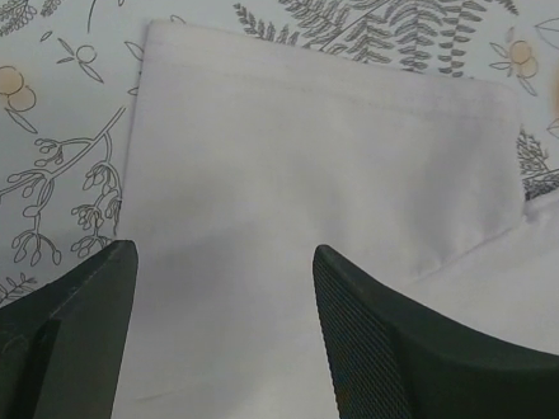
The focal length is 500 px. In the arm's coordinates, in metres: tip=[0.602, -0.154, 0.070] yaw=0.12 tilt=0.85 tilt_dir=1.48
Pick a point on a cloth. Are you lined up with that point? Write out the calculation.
Cloth: pixel (273, 150)
Where the gripper would land if lowered vertically: (194, 233)
Gap right in the picture ~ 0.032 m
Gap up in the picture ~ 0.032 m
Picture right, in the arm's axes = (cos(yaw), sin(yaw)) = (cos(0.12), sin(0.12)) = (0.993, 0.120)
Picture up, in the arm's axes = (-sin(yaw), cos(yaw)) = (-0.120, 0.993)
Move = gap right * picture right + gap up * picture up = 0.032 * (0.993, 0.120) + 0.032 * (-0.120, 0.993) = (0.028, 0.036) m
Goal = tip + move = (0.602, -0.154) + (0.028, 0.036) = (0.630, -0.118) m
Distance to move = sqrt(0.028**2 + 0.036**2) = 0.046 m
Lined up (within 0.02 m)? 0.046 >= 0.02, so no
